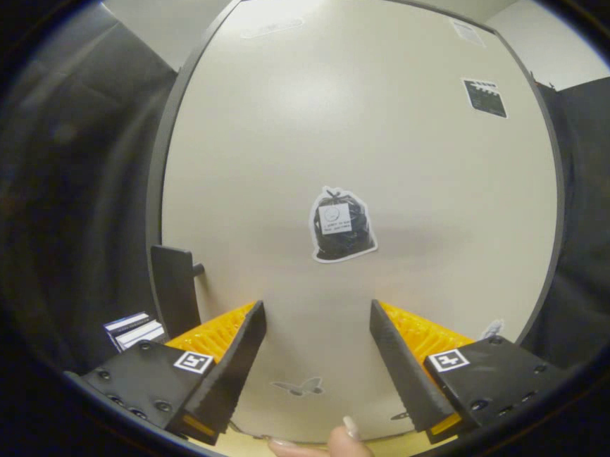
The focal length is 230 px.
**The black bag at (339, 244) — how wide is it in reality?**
32 mm

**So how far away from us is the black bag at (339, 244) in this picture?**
132 mm

